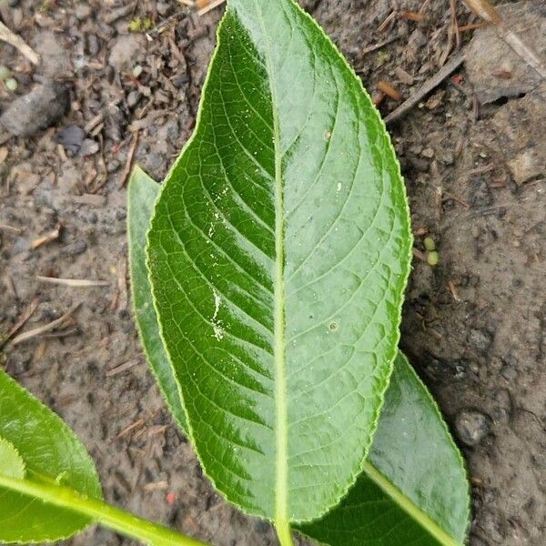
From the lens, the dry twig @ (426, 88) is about 17 cm away.
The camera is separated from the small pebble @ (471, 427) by 17 cm.
